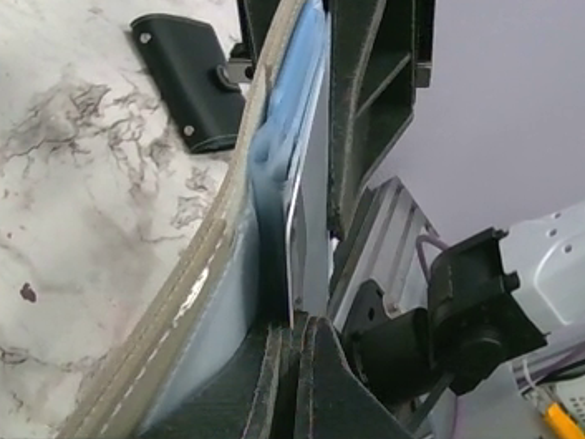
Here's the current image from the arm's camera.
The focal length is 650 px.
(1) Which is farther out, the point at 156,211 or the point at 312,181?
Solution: the point at 156,211
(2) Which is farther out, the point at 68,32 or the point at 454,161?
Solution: the point at 454,161
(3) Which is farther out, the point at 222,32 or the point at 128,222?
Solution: the point at 222,32
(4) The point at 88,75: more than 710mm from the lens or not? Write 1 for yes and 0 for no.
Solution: 0
